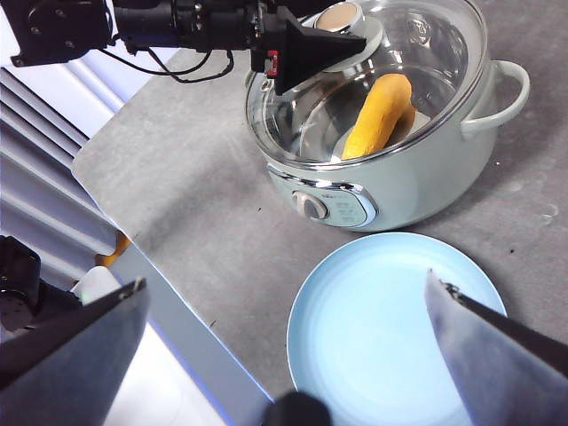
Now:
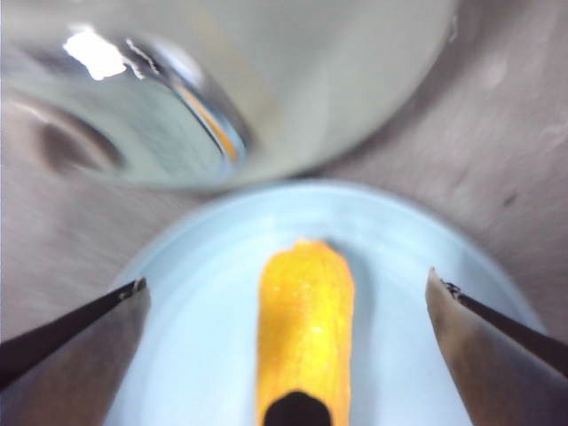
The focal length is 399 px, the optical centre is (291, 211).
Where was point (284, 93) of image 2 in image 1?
[392, 195]
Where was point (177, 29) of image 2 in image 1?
[357, 177]
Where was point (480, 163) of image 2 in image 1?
[500, 230]
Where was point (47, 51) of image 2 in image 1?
[316, 180]
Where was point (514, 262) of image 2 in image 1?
[508, 281]
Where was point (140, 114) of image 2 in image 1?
[340, 200]
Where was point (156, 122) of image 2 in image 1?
[344, 202]
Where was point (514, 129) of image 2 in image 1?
[522, 214]
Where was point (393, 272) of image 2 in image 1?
[443, 278]
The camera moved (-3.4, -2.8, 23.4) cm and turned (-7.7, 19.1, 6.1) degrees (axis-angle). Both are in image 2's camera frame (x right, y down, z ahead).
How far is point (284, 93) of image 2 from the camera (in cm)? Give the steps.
Same point in image 1: (392, 195)
Lens distortion: small
With the camera's turn undone = (392, 195) rotated by (7.7, -19.1, -6.1) degrees = (252, 138)
Shift in y = 138 − 93 = 45 px
Pixels from centre = 138 − 211 = -73 px
Depth = (focal length × move down − pixels from centre × move ahead) / shift = (399 × (-2.8) − (-73) × 23.4) / 45 = (-1117.2 − (-1708.2)) / 45 = 591 / 45 = 13.1 cm
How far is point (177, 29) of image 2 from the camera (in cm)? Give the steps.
Same point in image 1: (357, 177)
Lens distortion: small
With the camera's turn undone = (357, 177) rotated by (7.7, -19.1, -6.1) degrees = (216, 122)
Shift in y = 122 − 29 = 93 px
Pixels from centre = 122 − 211 = -89 px
Depth = (focal length × move down − pixels from centre × move ahead) / shift = (399 × (-2.8) − (-89) × 23.4) / 93 = (-1117.2 − (-2082.6)) / 93 = 965.4 / 93 = 10.4 cm
